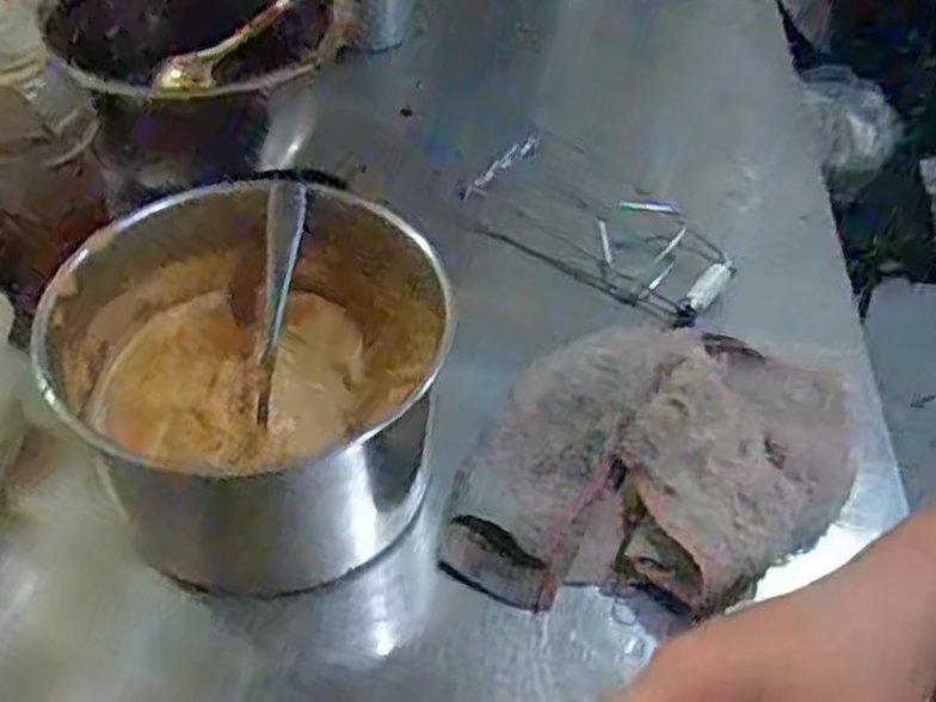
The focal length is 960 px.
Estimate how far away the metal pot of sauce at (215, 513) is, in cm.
51.5
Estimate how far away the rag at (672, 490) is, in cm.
53.8
